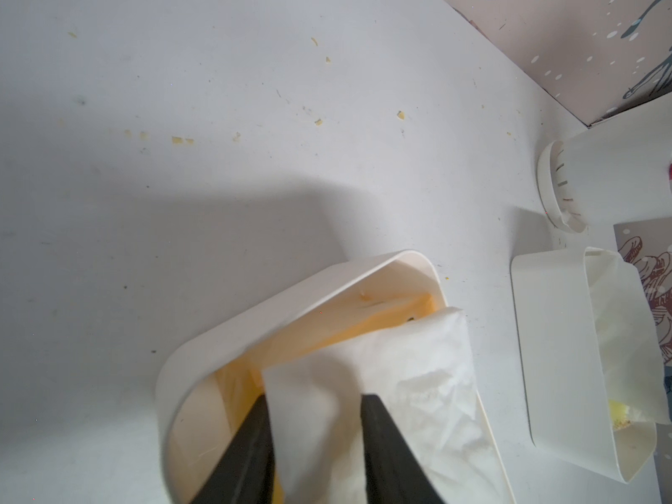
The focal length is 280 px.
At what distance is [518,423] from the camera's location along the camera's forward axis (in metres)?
0.275

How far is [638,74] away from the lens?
0.514 m

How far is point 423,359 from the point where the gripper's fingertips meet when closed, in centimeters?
4.0

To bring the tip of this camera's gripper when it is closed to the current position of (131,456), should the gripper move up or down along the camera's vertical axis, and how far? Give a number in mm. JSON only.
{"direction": "down", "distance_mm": 28}

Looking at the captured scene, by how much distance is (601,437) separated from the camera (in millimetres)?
241

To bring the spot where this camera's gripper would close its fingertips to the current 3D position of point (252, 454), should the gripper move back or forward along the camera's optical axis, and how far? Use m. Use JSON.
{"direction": "back", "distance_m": 0.027}

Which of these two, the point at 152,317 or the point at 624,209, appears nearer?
the point at 152,317

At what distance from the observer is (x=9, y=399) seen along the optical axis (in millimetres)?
93

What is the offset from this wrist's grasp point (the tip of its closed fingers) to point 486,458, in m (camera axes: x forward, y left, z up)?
(0.015, -0.062, -0.024)

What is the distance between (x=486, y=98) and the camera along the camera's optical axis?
33.1 cm

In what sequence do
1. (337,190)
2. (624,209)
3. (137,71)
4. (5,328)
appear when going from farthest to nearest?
1. (624,209)
2. (337,190)
3. (137,71)
4. (5,328)

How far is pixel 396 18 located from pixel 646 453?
1.433 ft

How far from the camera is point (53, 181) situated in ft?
0.349

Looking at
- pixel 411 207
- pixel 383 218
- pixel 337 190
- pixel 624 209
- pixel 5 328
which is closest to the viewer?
pixel 5 328

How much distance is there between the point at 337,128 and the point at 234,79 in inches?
2.81

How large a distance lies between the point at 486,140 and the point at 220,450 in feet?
1.144

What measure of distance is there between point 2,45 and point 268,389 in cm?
16.0

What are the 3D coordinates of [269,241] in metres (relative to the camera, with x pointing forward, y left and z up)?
(0.156, 0.038, 0.006)

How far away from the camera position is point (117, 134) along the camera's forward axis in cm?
12.1

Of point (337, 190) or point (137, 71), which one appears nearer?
point (137, 71)

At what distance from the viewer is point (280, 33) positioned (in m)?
0.179

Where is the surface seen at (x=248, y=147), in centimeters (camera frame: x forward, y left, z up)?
(15.6, 5.0, 5.5)

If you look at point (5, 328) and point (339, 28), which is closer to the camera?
point (5, 328)

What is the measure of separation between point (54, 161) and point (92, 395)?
0.088 m

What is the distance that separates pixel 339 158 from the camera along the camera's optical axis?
193mm

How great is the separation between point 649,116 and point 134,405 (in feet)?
1.559

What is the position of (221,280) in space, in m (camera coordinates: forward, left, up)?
(0.139, 0.058, -0.013)
